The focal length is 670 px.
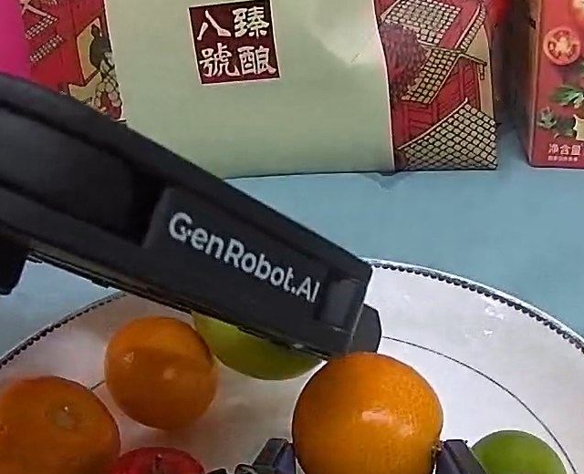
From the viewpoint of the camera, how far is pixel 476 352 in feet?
0.681

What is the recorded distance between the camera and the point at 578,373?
180mm

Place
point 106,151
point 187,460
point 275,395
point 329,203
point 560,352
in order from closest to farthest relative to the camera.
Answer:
point 106,151 → point 187,460 → point 560,352 → point 275,395 → point 329,203

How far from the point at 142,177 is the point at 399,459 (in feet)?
0.248

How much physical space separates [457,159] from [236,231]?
0.844ft

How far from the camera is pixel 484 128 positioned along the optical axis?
333mm

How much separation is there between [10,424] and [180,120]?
0.212m

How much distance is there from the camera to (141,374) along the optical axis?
0.617ft

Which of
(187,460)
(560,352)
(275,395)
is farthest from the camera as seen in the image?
(275,395)

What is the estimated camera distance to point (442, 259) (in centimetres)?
27.9

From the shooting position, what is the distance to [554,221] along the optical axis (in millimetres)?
296

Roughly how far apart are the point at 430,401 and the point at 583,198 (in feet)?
0.716

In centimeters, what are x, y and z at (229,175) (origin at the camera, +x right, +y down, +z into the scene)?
(-3.4, -3.3, 36.6)

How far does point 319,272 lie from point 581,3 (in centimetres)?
25.6

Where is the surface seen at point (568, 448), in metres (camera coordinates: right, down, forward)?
(0.076, 0.058, 0.170)

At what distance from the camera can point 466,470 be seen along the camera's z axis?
108 mm

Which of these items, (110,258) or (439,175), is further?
(439,175)

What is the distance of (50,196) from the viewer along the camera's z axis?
83 millimetres

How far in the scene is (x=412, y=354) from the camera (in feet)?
0.711

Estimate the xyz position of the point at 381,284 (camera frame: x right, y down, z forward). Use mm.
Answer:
(31, 16, 231)

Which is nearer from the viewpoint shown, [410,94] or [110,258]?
[110,258]

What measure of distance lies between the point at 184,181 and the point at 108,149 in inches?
0.48

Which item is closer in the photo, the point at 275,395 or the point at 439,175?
the point at 275,395
